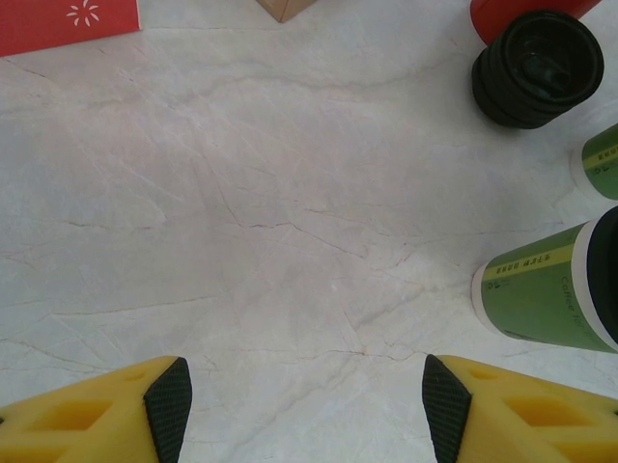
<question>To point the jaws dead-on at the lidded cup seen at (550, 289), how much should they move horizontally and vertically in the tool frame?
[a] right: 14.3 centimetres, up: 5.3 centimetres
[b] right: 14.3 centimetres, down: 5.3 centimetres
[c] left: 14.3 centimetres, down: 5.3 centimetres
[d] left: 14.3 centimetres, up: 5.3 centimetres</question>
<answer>[b] right: 14.3 centimetres, down: 5.3 centimetres</answer>
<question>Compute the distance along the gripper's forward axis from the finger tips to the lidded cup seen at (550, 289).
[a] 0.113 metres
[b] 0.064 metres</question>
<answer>[a] 0.113 metres</answer>
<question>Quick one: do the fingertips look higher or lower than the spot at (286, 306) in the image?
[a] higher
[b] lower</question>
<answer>[b] lower</answer>
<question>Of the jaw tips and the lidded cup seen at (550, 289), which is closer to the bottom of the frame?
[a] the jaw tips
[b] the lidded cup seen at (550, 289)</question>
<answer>[a] the jaw tips</answer>
